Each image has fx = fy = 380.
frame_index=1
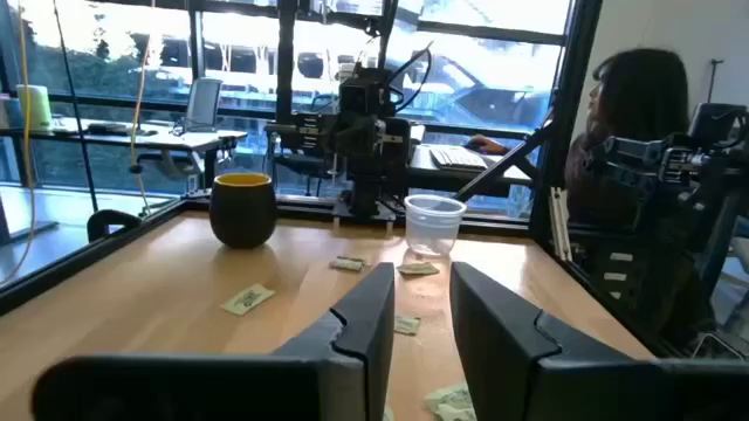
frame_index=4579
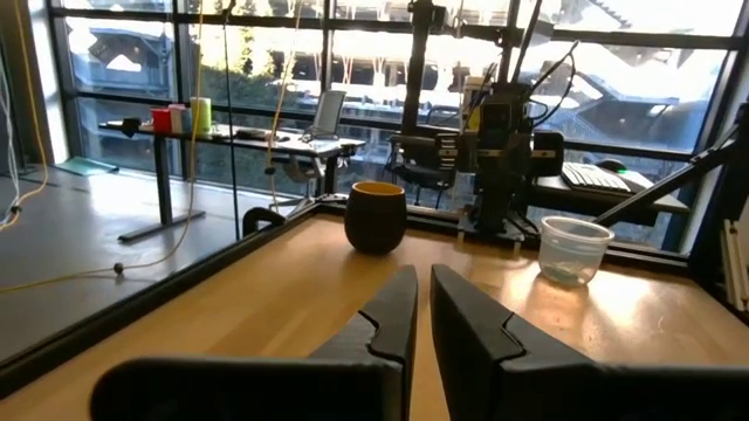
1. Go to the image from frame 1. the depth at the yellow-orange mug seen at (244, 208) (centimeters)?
57.3 cm
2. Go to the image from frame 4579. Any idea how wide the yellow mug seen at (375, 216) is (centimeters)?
10.1 cm
